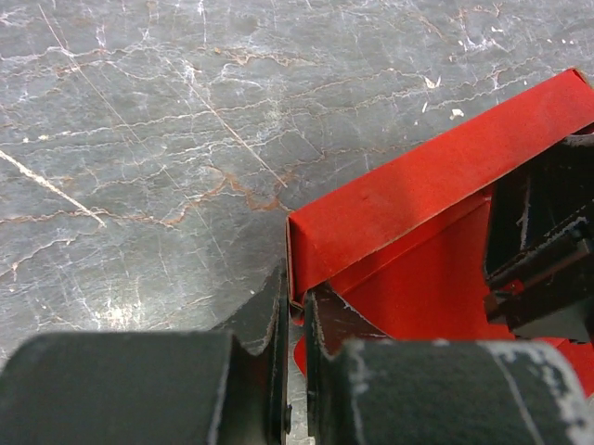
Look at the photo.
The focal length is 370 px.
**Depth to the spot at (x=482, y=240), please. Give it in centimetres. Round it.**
19 centimetres

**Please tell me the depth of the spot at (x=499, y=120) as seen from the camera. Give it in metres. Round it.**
0.12 metres

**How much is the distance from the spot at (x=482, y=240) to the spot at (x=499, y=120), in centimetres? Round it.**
8 centimetres

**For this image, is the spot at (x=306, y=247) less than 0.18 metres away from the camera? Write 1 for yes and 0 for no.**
1

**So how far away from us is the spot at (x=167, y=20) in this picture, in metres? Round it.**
0.19 metres

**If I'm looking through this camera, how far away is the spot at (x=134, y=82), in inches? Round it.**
7 inches

